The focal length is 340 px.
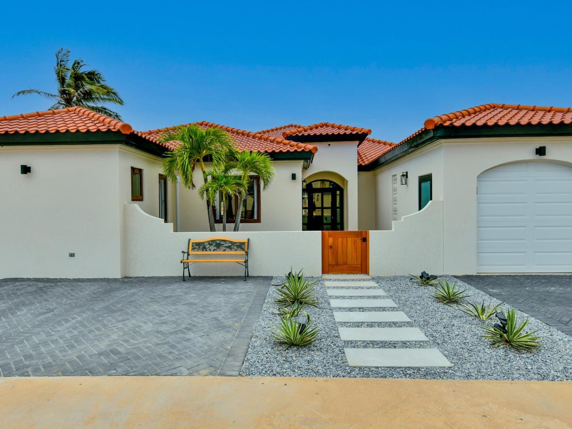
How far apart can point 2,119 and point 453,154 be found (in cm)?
1305

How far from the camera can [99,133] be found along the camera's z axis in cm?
857

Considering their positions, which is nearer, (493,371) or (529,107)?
(493,371)

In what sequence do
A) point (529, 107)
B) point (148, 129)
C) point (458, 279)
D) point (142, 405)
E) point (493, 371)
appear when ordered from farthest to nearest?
1. point (148, 129)
2. point (529, 107)
3. point (458, 279)
4. point (493, 371)
5. point (142, 405)

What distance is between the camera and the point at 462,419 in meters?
3.26

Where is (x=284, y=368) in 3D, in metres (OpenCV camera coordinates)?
(-0.03, 1.88, 4.23)

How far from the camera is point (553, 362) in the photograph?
449cm

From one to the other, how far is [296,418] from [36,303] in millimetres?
6356

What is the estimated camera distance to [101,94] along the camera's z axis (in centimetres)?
2138

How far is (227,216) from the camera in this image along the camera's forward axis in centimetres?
1293

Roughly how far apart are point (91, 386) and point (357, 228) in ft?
45.3

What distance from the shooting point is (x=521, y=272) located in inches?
384

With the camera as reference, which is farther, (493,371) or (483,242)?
(483,242)

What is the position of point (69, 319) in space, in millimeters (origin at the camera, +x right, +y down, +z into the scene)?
(-3818, 1845, 5847)

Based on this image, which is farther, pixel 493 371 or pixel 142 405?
pixel 493 371

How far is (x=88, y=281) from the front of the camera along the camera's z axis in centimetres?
878

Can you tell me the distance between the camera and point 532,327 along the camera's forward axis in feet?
18.7

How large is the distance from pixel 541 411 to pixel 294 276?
498cm

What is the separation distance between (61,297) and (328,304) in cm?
578

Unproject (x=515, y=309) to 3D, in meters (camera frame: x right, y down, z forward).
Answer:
(4.25, 1.77, 6.66)

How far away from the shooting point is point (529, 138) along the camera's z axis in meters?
9.41

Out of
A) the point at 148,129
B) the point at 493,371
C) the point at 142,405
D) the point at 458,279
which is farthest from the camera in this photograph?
the point at 148,129

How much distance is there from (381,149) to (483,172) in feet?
30.3
